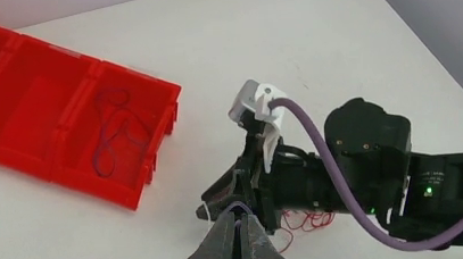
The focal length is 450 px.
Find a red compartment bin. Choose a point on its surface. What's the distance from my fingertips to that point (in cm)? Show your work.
Where the fingertips would meet: at (237, 223), depth ≈ 14.9 cm
Red compartment bin: at (79, 122), depth ≈ 59.4 cm
Ahead = object depth − fingertip depth = 59.4 − 14.9 = 44.5 cm
Right of the fingertips ≈ -21.7 cm
Down from the fingertips ≈ -8.3 cm
Straight-line distance = √(ahead² + right² + down²) = √(44.5² + (-21.7)² + (-8.3)²) = 50.2 cm
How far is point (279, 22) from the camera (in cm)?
83.7
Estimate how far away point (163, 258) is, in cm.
59.2
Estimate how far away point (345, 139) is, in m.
0.368
